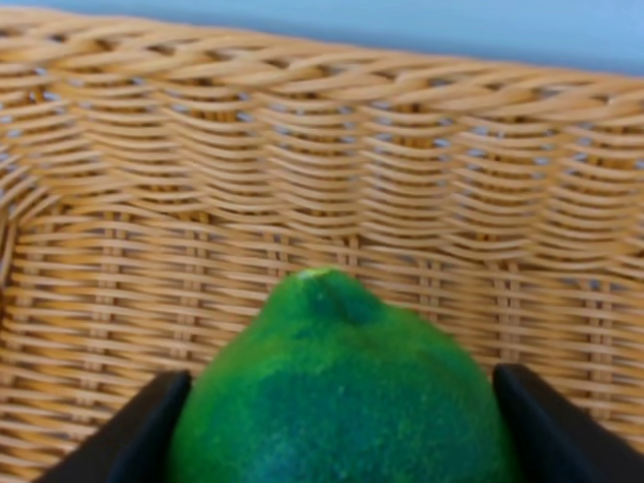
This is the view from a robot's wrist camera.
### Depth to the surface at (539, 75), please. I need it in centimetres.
16.6 cm

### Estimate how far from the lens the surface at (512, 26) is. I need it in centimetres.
24.6 cm

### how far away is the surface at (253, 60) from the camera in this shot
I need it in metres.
0.176 m

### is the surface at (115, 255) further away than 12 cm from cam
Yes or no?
Yes

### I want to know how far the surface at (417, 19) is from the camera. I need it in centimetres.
24.9 cm

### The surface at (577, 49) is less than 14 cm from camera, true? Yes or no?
No

